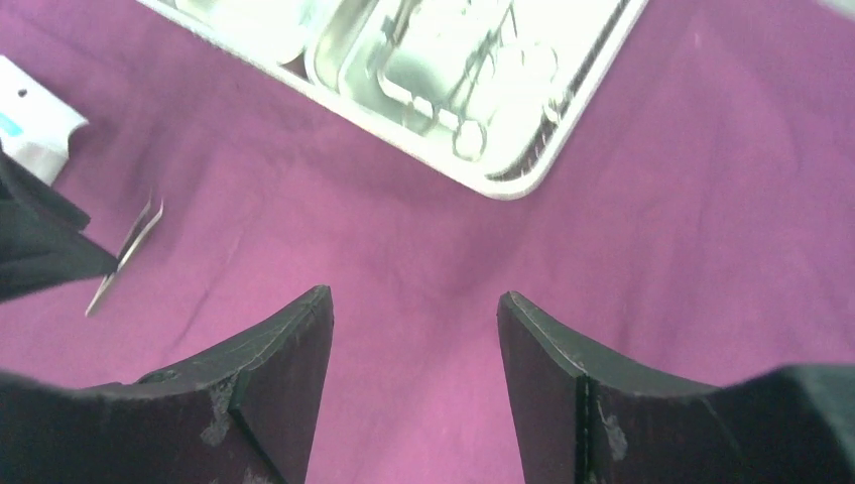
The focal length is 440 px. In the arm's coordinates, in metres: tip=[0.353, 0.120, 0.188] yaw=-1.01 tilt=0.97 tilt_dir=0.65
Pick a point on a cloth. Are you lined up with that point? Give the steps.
Cloth: at (678, 239)
Going straight down, the gripper lands at: (445, 292)
Offset right in the picture ≈ 0.160 m
Offset up in the picture ≈ 0.037 m
Picture right, in the arm's axes = (cos(yaw), sin(yaw)) = (cos(-1.01), sin(-1.01)) = (0.532, -0.847)
Picture up, in the arm's axes = (-sin(yaw), cos(yaw)) = (0.847, 0.532)
Move = offset right × picture right + offset up × picture up = 0.160 × (0.532, -0.847) + 0.037 × (0.847, 0.532) = (0.116, -0.116) m
Goal = tip + move = (0.353, 0.120) + (0.116, -0.116) = (0.469, 0.004) m
Distance to move = √(0.116² + (-0.116)²) = 0.164 m
Lined up (within 0.02 m)? 0.164 ≥ 0.02, so no
